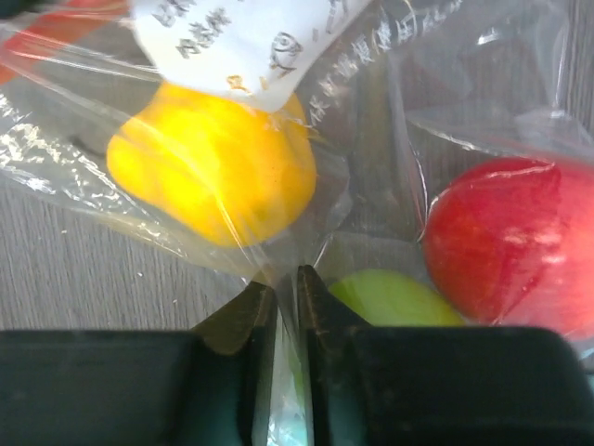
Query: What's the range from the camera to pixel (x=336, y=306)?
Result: 101 mm
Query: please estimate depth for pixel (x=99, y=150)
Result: 179 mm
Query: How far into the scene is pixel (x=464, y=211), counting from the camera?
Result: 148 mm
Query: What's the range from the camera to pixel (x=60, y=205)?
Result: 186 mm
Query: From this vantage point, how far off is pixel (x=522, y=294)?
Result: 143 mm
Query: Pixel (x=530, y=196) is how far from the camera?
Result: 141 mm
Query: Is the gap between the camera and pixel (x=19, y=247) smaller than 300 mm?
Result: yep
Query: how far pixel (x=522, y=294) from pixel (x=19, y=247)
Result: 240 mm
